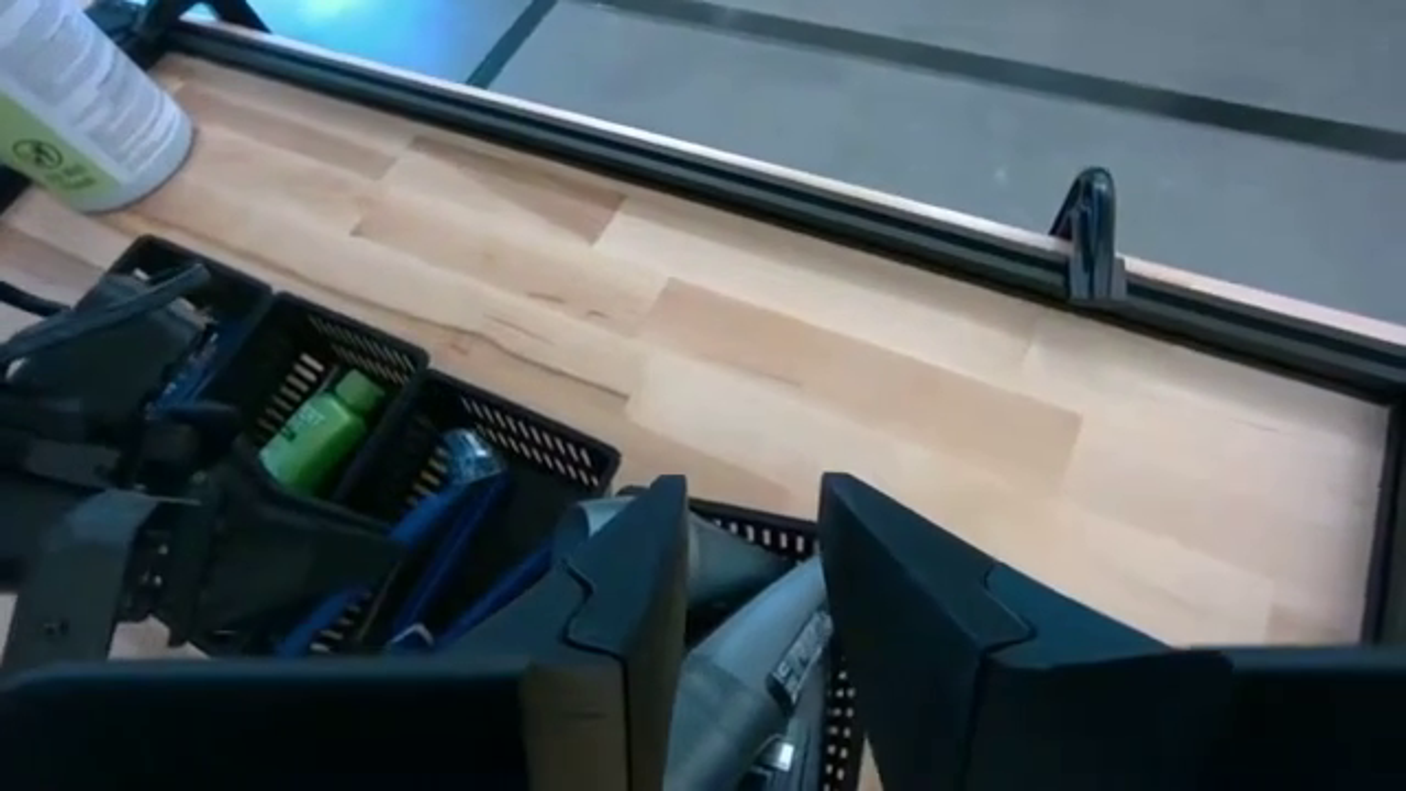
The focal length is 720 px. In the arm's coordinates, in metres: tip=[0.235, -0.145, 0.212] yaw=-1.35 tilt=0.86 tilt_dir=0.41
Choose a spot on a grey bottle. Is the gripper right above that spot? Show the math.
Grey bottle: pixel (737, 647)
Where the gripper would land: (835, 676)
Gap right in the image ≈ -0.029 m
Gap up in the image ≈ 0.001 m
Image right, in the arm's axes = (cos(yaw), sin(yaw)) = (cos(-1.35), sin(-1.35)) = (0.219, -0.976)
Image up, in the arm's axes = (-sin(yaw), cos(yaw)) = (0.976, 0.219)
Move = gap right × image right + gap up × image up = -0.029 × (0.219, -0.976) + 0.001 × (0.976, 0.219) = (-0.005, 0.029) m
Target = tip + move = (0.235, -0.145) + (-0.005, 0.029) = (0.230, -0.116) m
Distance to move = √((-0.005)² + 0.029²) = 0.029 m
Lined up (within 0.02 m)? 0.029 ≥ 0.02, so no
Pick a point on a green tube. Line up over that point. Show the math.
Green tube: pixel (326, 429)
Where the gripper would land: (835, 676)
Gap right in the image ≈ -0.245 m
Gap up in the image ≈ 0.119 m
Image right, in the arm's axes = (cos(yaw), sin(yaw)) = (cos(-1.35), sin(-1.35)) = (0.219, -0.976)
Image up, in the arm's axes = (-sin(yaw), cos(yaw)) = (0.976, 0.219)
Move = gap right × image right + gap up × image up = -0.245 × (0.219, -0.976) + 0.119 × (0.976, 0.219) = (0.062, 0.265) m
Target = tip + move = (0.235, -0.145) + (0.062, 0.265) = (0.297, 0.120) m
Distance to move = √(0.062² + 0.265²) = 0.272 m
Lined up before the move (within 0.02 m)? 0.272 ≥ 0.02, so no
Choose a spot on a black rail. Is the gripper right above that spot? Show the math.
Black rail: pixel (726, 187)
Where the gripper would land: (835, 676)
Gap right in the image ≈ -0.040 m
Gap up in the image ≈ 0.262 m
Image right, in the arm's axes = (cos(yaw), sin(yaw)) = (cos(-1.35), sin(-1.35)) = (0.219, -0.976)
Image up, in the arm's axes = (-sin(yaw), cos(yaw)) = (0.976, 0.219)
Move = gap right × image right + gap up × image up = -0.040 × (0.219, -0.976) + 0.262 × (0.976, 0.219) = (0.247, 0.096) m
Target = tip + move = (0.235, -0.145) + (0.247, 0.096) = (0.482, -0.049) m
Distance to move = √(0.247² + 0.096²) = 0.265 m
Lined up (within 0.02 m)? 0.265 ≥ 0.02, so no
